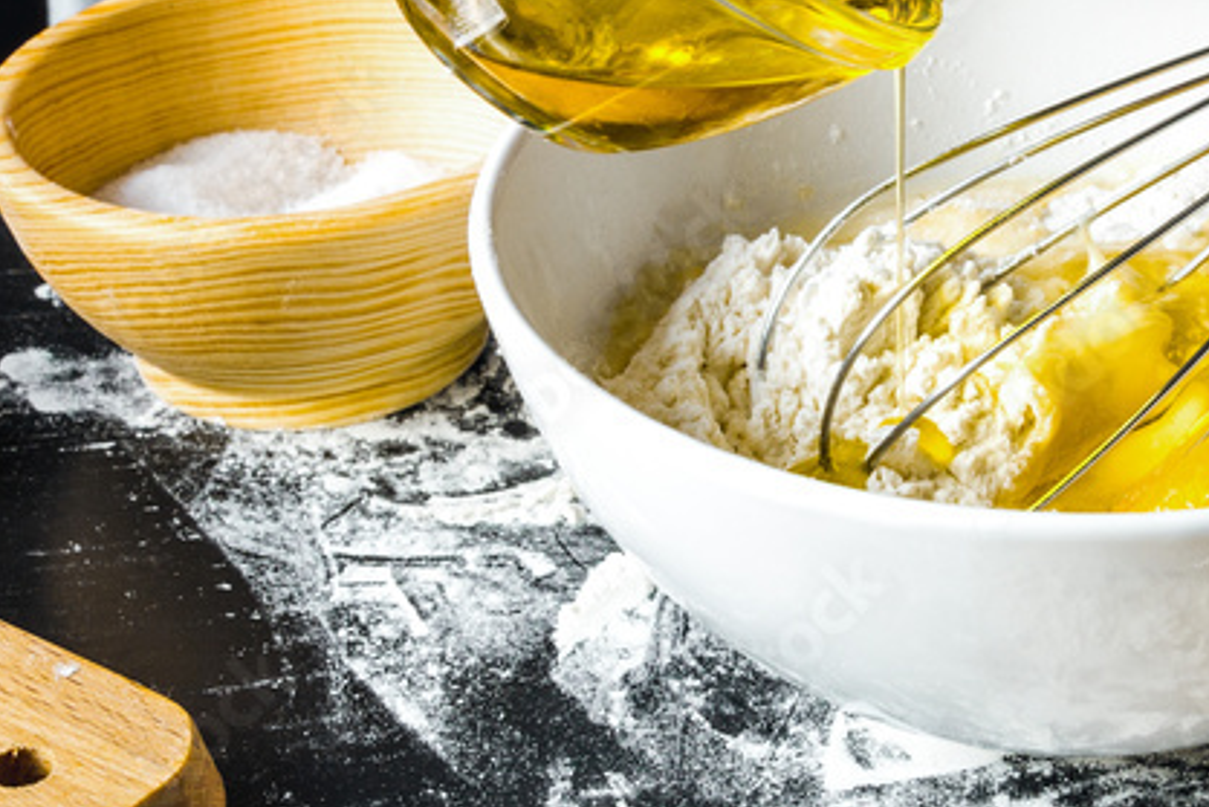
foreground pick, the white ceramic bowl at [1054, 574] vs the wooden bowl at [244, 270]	The white ceramic bowl.
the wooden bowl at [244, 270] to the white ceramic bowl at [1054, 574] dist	16.9cm.
